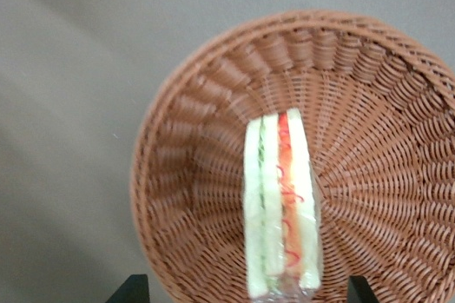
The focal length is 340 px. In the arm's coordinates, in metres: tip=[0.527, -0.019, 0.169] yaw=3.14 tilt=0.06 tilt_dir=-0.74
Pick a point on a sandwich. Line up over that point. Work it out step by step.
Sandwich: pixel (282, 212)
Going straight down, the gripper lands at: (260, 242)
Offset right in the image ≈ 0.014 m
Offset up in the image ≈ 0.018 m
Image right, in the arm's axes = (cos(yaw), sin(yaw)) = (cos(3.14), sin(3.14)) = (-1.000, 0.002)
Image up, in the arm's axes = (-sin(yaw), cos(yaw)) = (-0.002, -1.000)
Move = offset right * image right + offset up * image up = 0.014 * (-1.000, 0.002) + 0.018 * (-0.002, -1.000) = (-0.014, -0.018) m
Goal = tip + move = (0.527, -0.019) + (-0.014, -0.018) = (0.513, -0.037) m
Distance to move = sqrt((-0.014)^2 + (-0.018)^2) = 0.023 m
Lined up before moving (within 0.02 m)? 0.023 >= 0.02, so no
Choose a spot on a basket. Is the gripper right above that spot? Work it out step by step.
Basket: pixel (386, 178)
Going straight down, the gripper lands at: (260, 242)
Offset right in the image ≈ 0.108 m
Offset up in the image ≈ 0.027 m
Image right, in the arm's axes = (cos(yaw), sin(yaw)) = (cos(3.14), sin(3.14)) = (-1.000, 0.002)
Image up, in the arm's axes = (-sin(yaw), cos(yaw)) = (-0.002, -1.000)
Move = offset right * image right + offset up * image up = 0.108 * (-1.000, 0.002) + 0.027 * (-0.002, -1.000) = (-0.108, -0.027) m
Goal = tip + move = (0.527, -0.019) + (-0.108, -0.027) = (0.419, -0.046) m
Distance to move = sqrt((-0.108)^2 + (-0.027)^2) = 0.111 m
Lined up (within 0.02 m)? 0.111 >= 0.02, so no
